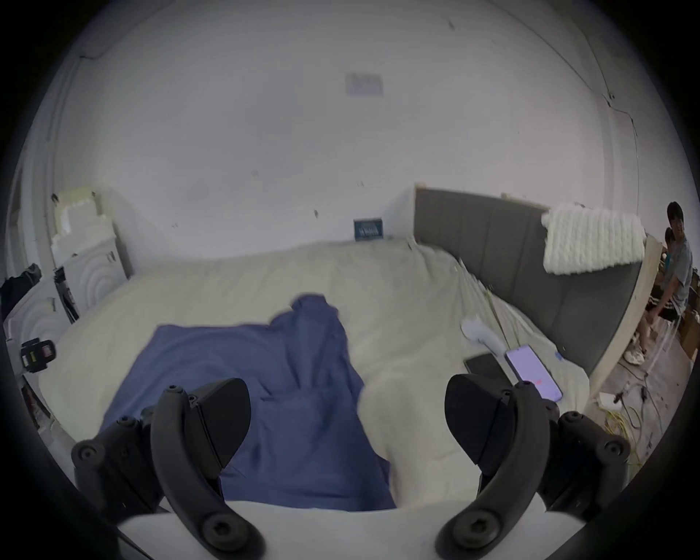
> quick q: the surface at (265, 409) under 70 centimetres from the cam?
yes
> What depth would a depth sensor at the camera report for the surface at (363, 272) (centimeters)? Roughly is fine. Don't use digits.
seventy-eight centimetres
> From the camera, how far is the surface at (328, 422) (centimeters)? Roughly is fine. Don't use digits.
twenty-eight centimetres
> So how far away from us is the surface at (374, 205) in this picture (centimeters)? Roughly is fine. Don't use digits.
one hundred twenty centimetres
